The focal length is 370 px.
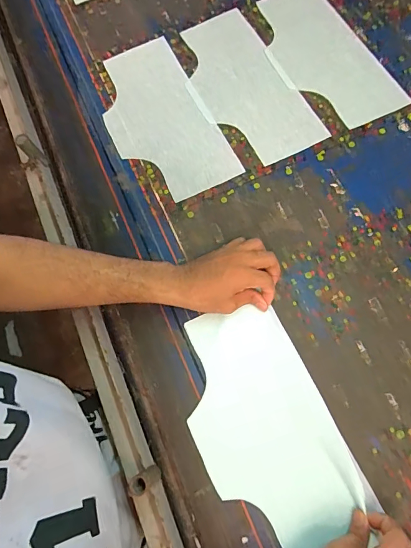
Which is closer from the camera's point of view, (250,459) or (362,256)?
(250,459)

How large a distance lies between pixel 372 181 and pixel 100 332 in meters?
0.466

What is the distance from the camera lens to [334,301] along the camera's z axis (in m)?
0.519

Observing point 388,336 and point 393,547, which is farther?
point 388,336

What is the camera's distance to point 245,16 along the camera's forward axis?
693 millimetres

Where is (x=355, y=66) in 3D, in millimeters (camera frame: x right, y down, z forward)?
(262, -363, 638)

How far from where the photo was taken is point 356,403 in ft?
1.564

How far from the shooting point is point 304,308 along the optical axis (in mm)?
519

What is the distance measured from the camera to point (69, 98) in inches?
26.16

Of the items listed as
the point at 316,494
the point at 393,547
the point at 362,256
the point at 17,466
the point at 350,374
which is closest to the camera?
the point at 17,466

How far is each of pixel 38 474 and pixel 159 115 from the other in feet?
1.794

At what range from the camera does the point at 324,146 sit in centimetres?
59.3

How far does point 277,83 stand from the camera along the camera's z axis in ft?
2.066

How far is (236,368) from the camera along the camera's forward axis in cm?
50.4

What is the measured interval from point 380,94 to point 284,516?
2.126 feet

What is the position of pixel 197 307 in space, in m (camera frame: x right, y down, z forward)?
(-0.010, 0.043, 0.479)

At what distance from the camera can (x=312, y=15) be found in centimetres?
68.1

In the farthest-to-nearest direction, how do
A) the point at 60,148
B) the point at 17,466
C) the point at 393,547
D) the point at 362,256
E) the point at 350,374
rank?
the point at 60,148 > the point at 362,256 > the point at 350,374 > the point at 393,547 > the point at 17,466

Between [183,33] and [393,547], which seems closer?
[393,547]

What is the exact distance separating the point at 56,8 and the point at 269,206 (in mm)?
586

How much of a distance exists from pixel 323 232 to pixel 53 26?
2.081 feet

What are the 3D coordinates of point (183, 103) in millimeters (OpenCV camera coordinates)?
(-39, -297, 638)

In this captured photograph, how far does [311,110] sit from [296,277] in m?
0.293
